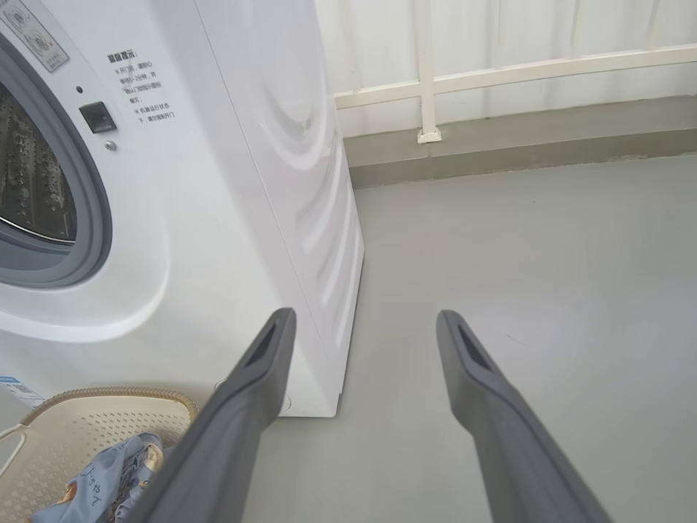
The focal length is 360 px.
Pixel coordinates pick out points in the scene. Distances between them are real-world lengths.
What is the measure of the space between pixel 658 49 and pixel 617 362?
0.802 m

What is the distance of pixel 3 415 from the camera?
2.158ft

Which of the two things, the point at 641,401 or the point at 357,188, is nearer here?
the point at 641,401

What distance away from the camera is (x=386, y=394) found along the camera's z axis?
54.4 centimetres

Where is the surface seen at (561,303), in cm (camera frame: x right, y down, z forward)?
(36.4, 7.3, 60.8)

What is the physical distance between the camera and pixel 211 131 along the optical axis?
0.855 feet

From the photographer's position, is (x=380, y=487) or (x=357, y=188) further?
(x=357, y=188)

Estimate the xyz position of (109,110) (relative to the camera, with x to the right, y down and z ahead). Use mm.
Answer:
(-179, -113, 268)

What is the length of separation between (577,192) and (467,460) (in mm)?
702

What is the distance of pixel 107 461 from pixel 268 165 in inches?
16.23

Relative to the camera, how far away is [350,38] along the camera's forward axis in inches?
38.86

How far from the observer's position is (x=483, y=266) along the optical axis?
2.355ft

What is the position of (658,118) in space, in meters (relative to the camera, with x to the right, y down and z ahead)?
(0.811, -0.373, 0.901)

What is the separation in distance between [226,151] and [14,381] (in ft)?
1.940

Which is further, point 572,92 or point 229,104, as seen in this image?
point 572,92

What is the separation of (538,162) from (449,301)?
560 mm

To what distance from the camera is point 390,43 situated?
99.3cm

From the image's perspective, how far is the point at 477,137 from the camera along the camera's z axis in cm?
103.6

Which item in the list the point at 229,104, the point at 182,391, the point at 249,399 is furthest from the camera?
the point at 182,391

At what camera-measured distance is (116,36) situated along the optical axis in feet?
0.729

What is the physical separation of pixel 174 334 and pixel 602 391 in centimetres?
55.6

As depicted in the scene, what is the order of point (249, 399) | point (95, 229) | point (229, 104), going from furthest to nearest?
point (95, 229), point (229, 104), point (249, 399)

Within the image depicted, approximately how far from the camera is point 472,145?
3.306ft
